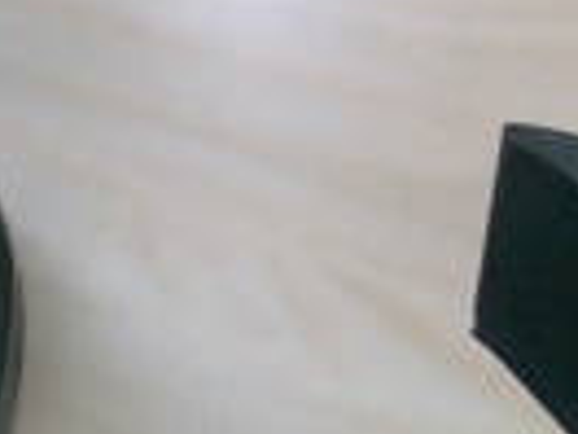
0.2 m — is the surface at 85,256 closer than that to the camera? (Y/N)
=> N
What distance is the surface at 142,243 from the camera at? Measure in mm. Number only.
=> 254
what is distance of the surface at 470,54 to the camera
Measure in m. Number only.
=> 0.288
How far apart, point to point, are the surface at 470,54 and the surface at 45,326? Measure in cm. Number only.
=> 14.2
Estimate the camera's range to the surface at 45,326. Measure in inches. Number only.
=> 9.4
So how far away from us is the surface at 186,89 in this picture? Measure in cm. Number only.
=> 28.9
